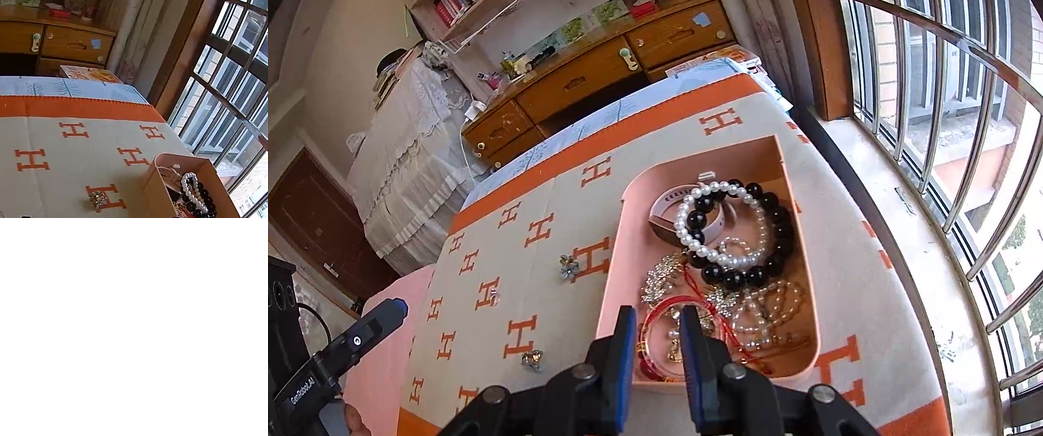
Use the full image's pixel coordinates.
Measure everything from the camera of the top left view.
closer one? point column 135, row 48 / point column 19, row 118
point column 19, row 118
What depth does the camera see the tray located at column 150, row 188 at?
30.8 centimeters
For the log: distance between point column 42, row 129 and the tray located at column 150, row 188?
20.5 centimeters
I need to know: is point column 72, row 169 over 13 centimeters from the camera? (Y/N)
Y
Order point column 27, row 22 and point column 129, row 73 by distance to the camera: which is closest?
point column 27, row 22
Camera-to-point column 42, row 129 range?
35.6 centimeters
